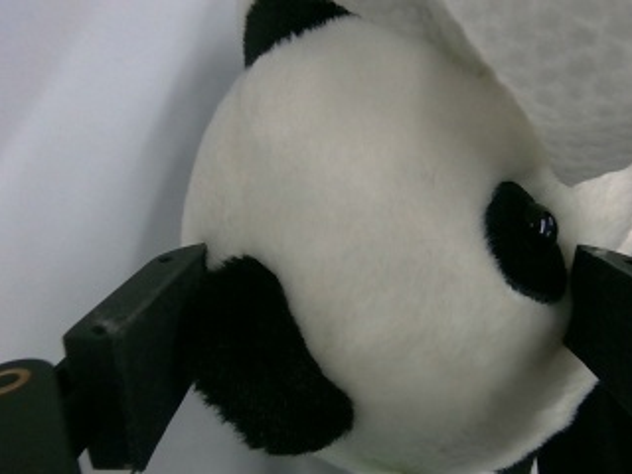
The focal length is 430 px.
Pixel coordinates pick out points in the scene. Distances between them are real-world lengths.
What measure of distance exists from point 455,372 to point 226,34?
208mm

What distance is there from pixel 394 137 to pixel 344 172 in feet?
0.047

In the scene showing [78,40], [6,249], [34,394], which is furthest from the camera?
[78,40]

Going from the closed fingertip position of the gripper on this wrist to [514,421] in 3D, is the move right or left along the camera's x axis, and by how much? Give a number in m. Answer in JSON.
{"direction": "right", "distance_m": 0.032}

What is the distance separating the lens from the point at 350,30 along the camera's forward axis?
4.21 inches

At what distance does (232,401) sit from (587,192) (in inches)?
3.97

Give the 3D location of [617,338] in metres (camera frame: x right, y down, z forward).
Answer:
(0.055, 0.019, 0.074)

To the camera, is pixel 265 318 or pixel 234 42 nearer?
pixel 265 318

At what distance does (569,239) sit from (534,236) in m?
0.011

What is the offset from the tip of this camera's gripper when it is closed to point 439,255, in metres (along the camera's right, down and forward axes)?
(0.009, -0.003, -0.017)

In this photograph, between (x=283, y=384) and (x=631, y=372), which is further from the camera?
(x=283, y=384)

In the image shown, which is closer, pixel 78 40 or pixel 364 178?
pixel 364 178

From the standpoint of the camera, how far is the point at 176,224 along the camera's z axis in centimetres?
17.8

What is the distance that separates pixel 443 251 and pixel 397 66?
0.046 m

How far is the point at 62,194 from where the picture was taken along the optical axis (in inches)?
6.76

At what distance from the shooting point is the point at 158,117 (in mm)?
198

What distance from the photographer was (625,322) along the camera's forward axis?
0.071 metres

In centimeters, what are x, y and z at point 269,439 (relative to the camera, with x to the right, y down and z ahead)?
(-1.1, 4.7, 10.0)

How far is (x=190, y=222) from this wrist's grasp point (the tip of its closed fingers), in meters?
0.055

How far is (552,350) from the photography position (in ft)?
0.338

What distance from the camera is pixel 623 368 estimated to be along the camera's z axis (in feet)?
0.237

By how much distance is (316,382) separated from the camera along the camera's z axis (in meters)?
0.101

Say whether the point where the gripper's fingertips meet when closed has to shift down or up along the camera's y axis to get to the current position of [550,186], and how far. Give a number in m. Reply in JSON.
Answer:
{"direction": "up", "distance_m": 0.020}

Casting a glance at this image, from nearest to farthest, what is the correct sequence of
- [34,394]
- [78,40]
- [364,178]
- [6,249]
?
[34,394], [364,178], [6,249], [78,40]

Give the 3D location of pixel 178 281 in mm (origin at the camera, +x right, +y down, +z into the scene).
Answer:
(-26, 9, 85)

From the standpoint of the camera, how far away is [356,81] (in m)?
0.103

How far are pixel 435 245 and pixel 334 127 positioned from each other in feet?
0.120
